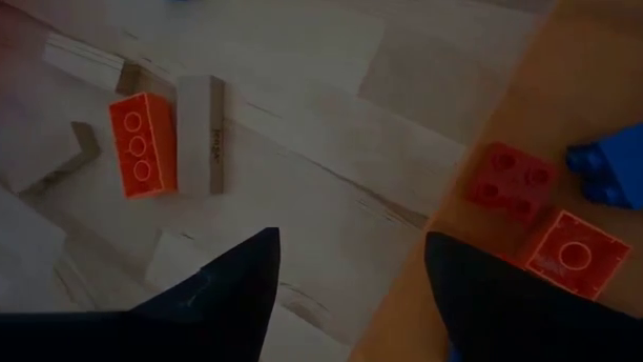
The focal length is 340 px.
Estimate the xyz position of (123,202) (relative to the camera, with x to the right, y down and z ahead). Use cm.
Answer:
(-14.6, 1.6, 25.1)

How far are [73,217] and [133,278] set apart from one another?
0.235ft

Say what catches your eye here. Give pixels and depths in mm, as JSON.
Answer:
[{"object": "orange brick", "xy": [143, 144], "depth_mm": 225}, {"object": "wooden block", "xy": [201, 134], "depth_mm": 217}]

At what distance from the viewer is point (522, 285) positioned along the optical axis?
68 millimetres

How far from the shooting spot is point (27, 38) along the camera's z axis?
0.272m

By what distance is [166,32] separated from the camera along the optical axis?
237 mm

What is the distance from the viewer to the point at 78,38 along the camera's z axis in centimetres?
25.9

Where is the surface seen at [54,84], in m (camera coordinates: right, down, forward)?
(-0.209, -0.075, 0.266)

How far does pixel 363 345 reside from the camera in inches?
8.07

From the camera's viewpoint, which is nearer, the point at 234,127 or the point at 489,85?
the point at 489,85

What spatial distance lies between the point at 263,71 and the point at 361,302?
157 millimetres

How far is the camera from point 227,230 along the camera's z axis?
0.748 feet

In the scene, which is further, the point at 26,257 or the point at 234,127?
the point at 26,257

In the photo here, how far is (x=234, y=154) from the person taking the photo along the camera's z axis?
0.740 ft

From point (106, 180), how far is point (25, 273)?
11.5 cm

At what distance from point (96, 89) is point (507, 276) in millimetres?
292

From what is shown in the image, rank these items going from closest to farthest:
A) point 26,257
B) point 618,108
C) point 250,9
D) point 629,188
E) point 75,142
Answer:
point 629,188, point 618,108, point 250,9, point 75,142, point 26,257

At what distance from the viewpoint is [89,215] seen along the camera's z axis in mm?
260
